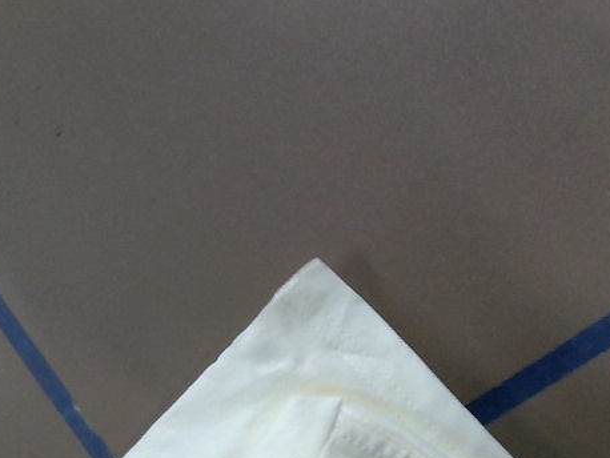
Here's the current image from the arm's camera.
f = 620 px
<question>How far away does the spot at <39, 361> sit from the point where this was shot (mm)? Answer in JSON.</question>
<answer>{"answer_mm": 270}</answer>
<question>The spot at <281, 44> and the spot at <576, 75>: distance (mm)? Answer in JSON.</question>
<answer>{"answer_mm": 103}</answer>
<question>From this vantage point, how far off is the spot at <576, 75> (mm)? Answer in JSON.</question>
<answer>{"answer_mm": 201}</answer>
